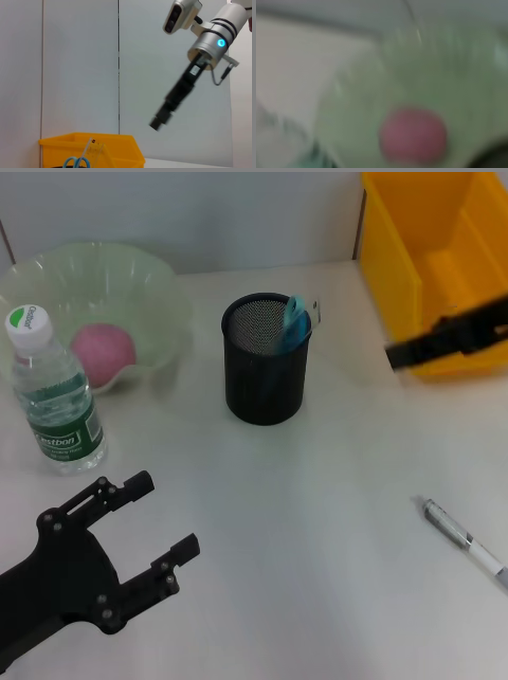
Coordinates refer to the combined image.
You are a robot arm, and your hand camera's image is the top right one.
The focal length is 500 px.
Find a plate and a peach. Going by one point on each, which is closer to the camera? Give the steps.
Plate: at (494, 73), depth ≈ 50.7 cm
Peach: at (413, 136), depth ≈ 45.8 cm
Comparison: 45.8 < 50.7
Answer: peach
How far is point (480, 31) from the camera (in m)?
0.520
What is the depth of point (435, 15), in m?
0.560
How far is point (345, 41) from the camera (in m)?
0.702
